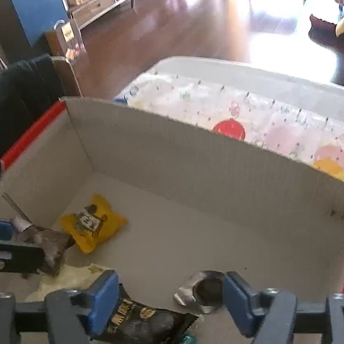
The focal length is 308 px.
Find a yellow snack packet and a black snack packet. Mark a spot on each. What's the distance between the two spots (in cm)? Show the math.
Yellow snack packet: at (92, 222), depth ≈ 28.7 cm
Black snack packet: at (145, 327), depth ≈ 21.8 cm
Offset in the image plane ≈ 9.4 cm
Depth offset = 28.7 − 21.8 = 6.9 cm
Distance = √(offset in the image plane² + depth offset²) = √(9.4² + 6.9²) = 11.7 cm
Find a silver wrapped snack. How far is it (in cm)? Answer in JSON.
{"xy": [205, 290], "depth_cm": 25.5}
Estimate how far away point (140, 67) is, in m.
1.879
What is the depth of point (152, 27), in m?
2.246
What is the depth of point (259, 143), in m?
0.344
